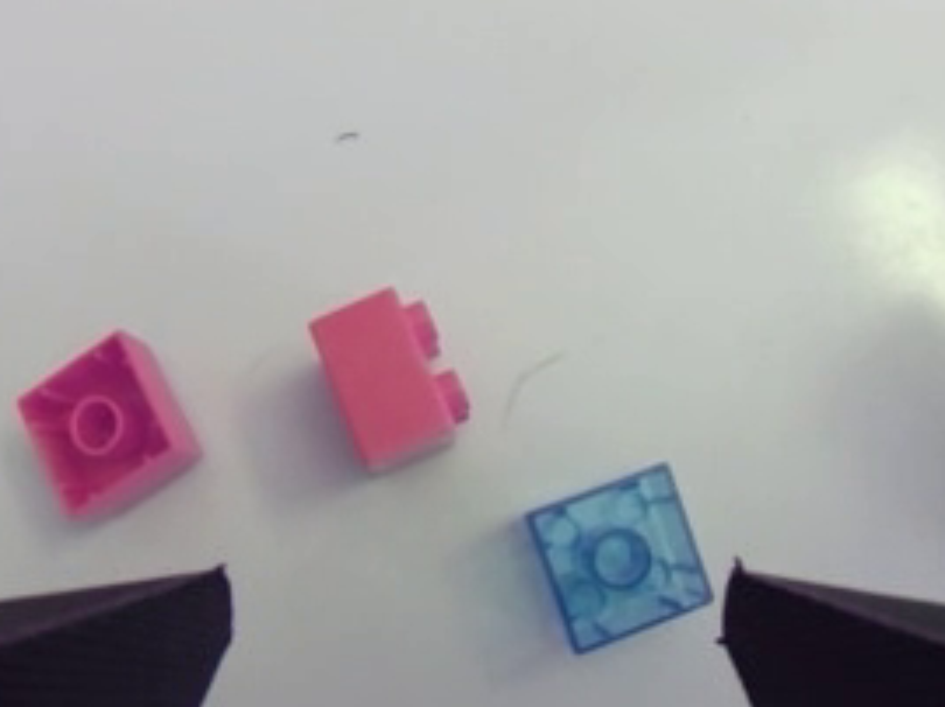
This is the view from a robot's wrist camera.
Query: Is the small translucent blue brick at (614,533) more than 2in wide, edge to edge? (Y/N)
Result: N
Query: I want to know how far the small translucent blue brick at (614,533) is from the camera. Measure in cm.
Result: Around 15.9cm
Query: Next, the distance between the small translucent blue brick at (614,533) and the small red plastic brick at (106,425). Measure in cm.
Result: Around 11.5cm
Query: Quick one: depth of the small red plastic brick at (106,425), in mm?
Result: Around 168mm
